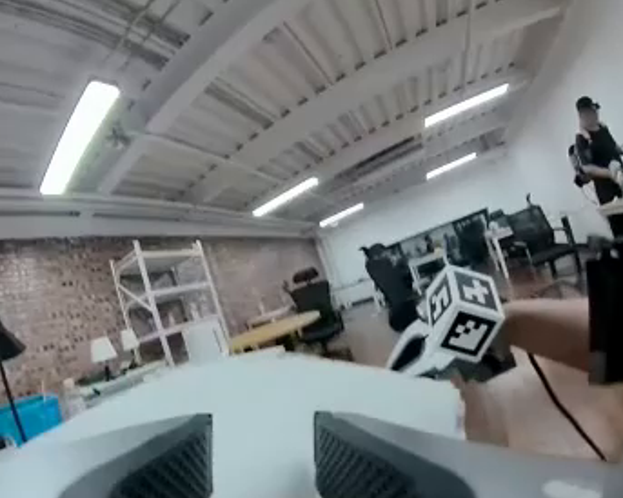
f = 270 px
nearest to cam (the spot at [458, 231]|the spot at [207, 237]): the spot at [207, 237]
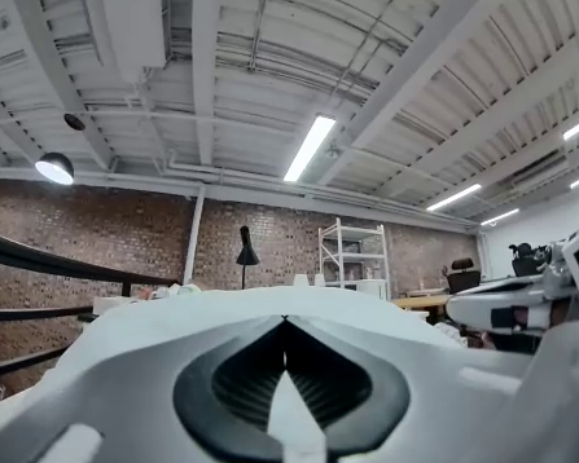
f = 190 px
nearest to cam (the spot at [108, 197]|the spot at [200, 44]): the spot at [200, 44]
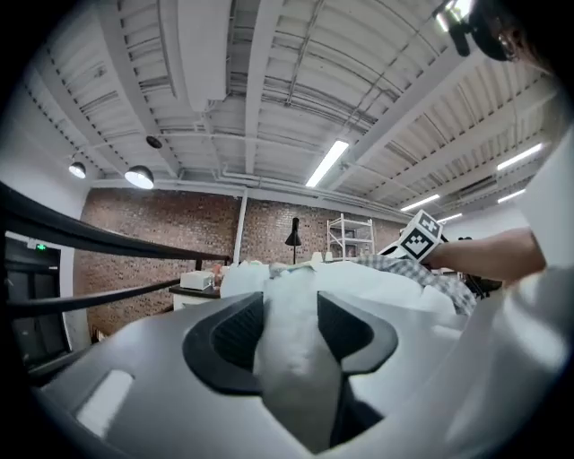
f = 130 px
nearest to cam (the spot at [397, 177]|the spot at [370, 132]): the spot at [370, 132]
